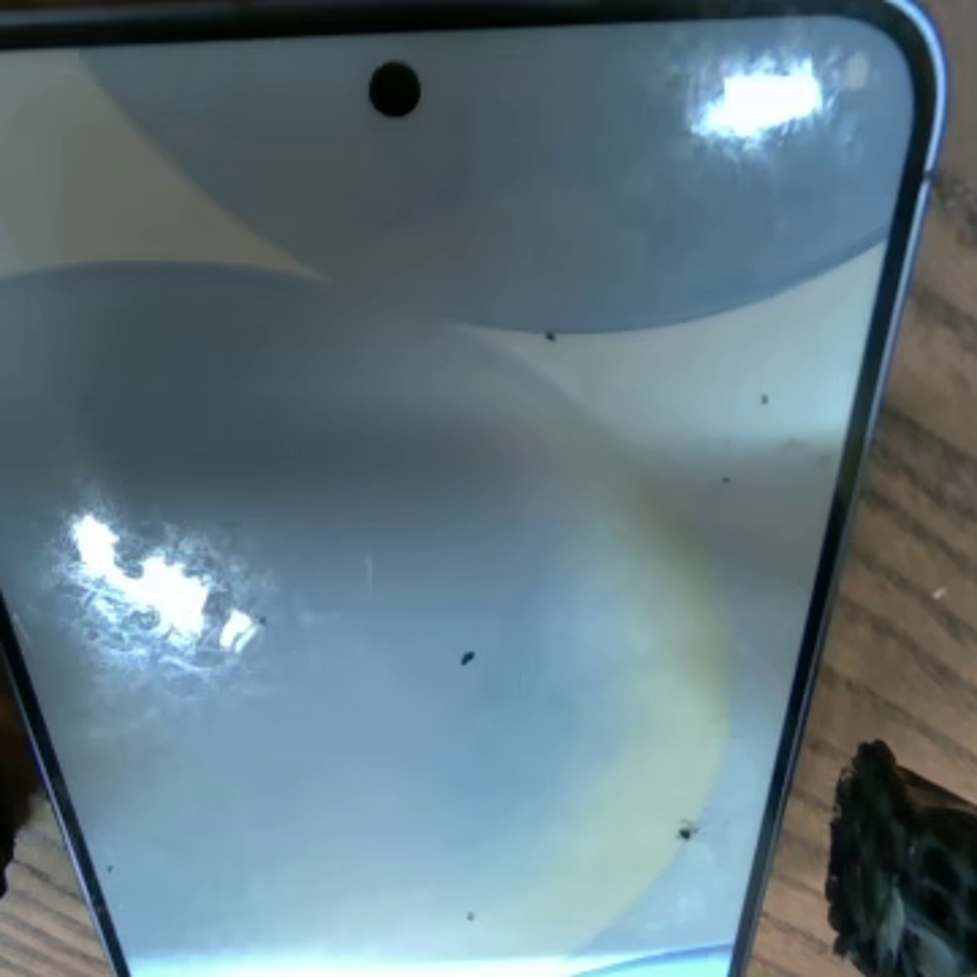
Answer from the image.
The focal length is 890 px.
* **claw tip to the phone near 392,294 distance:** 0.057m
